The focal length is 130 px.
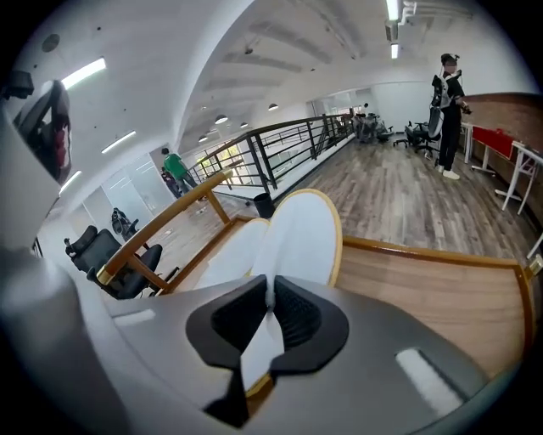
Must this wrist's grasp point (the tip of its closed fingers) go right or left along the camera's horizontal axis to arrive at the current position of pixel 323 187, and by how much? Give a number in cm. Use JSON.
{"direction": "right", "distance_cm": 74.1}

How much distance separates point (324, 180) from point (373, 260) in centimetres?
196.5

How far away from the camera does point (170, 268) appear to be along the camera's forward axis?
133.5cm

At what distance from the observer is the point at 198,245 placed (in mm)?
1575

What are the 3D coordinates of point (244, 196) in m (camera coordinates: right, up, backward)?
(-0.494, 0.249, -2.212)

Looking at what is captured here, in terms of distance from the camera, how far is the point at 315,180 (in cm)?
202.8

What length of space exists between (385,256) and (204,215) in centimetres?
264.1

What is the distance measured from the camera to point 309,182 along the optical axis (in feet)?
6.697

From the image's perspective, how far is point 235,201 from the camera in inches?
95.55

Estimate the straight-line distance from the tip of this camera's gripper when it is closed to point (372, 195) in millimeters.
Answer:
1611

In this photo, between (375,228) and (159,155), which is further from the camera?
(159,155)

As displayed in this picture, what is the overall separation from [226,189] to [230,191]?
319mm

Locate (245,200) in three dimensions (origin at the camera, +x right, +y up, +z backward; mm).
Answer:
(-483, 191, -2237)

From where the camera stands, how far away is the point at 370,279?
12.6 cm

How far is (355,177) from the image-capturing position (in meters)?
1.668

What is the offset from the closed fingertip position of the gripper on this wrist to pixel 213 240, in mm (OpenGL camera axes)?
(-147, -25, -201)

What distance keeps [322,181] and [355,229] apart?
1.140 metres

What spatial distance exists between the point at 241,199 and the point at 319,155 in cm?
222.1

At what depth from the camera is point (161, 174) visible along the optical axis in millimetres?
3880

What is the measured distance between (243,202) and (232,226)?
1963 mm

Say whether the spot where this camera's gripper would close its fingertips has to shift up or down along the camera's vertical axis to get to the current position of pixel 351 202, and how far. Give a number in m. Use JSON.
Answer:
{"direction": "up", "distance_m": 0.142}

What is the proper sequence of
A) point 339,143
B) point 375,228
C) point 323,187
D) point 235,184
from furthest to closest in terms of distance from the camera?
point 339,143 > point 235,184 > point 323,187 > point 375,228

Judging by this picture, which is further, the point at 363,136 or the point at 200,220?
the point at 363,136

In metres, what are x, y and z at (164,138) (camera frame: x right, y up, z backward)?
(-4.025, 2.696, -3.479)

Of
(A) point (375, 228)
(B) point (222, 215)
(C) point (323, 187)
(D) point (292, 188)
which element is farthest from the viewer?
(D) point (292, 188)

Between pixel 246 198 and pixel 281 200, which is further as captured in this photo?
pixel 246 198

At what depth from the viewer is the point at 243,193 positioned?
7.681 feet
